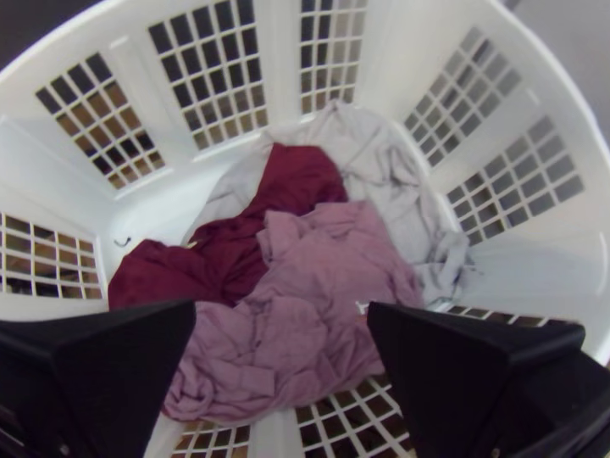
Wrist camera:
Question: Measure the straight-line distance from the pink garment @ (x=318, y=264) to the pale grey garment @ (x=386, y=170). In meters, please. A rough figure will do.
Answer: 0.17 meters.

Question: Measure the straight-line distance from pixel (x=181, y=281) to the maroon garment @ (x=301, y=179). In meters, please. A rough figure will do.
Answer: 0.18 meters.

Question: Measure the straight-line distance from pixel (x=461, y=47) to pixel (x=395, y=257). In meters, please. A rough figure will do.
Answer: 0.25 meters.

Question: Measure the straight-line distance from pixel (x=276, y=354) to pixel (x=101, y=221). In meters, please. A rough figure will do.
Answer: 0.29 meters.

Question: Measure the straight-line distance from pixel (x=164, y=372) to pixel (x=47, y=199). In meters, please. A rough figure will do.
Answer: 0.30 meters.

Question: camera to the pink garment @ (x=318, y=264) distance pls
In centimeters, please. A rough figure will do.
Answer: 30 centimeters.

